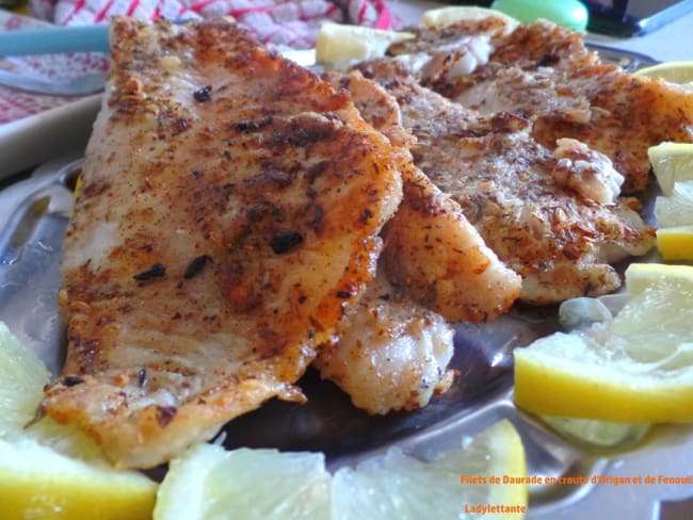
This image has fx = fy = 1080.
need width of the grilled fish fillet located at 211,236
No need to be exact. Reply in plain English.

The width across the grilled fish fillet located at 211,236 works out to 3 inches.

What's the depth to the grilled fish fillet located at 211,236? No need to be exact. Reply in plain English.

The grilled fish fillet located at 211,236 has a depth from the camera of 11 inches.

